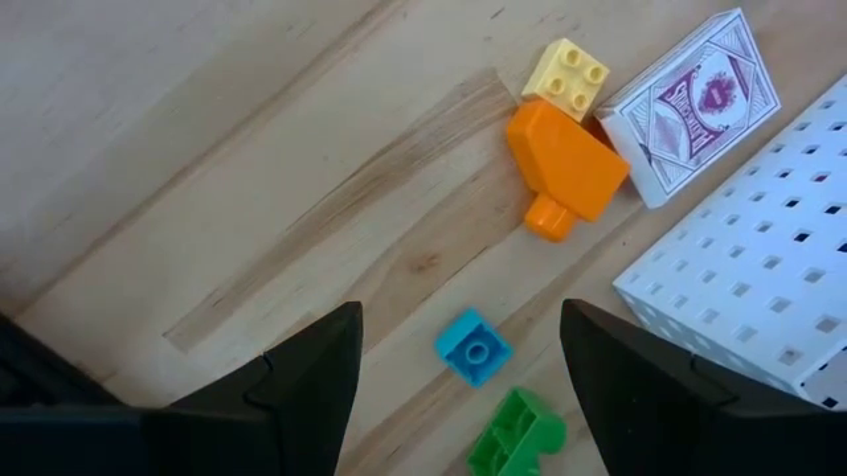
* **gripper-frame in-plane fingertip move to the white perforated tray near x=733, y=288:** 14.2cm right, then 3.9cm down
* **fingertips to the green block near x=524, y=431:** 18.8cm
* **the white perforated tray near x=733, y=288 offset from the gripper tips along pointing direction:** 9.5cm
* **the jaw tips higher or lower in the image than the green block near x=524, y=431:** Higher
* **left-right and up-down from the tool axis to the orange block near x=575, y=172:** 6.7cm right, then 1.3cm up
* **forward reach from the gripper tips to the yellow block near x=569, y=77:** 14.2cm
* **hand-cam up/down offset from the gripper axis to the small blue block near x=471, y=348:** 8.8cm down
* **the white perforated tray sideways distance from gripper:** 14.2cm right
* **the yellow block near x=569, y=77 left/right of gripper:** Right
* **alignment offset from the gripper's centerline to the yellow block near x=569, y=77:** 6.4cm right, then 6.0cm up
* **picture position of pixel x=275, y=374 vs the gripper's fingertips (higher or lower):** Lower
